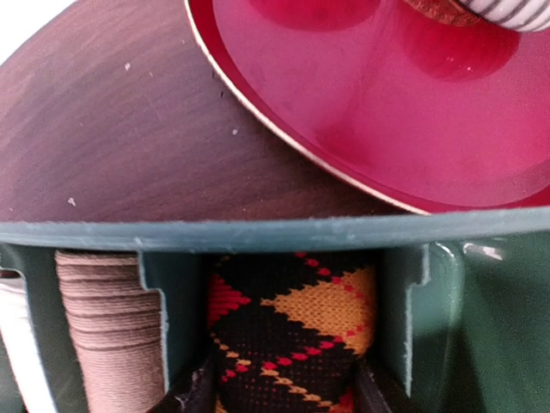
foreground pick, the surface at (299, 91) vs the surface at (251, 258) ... the surface at (251, 258)
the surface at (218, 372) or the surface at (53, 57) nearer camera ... the surface at (218, 372)
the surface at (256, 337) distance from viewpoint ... 2.9 in
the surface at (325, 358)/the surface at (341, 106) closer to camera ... the surface at (325, 358)
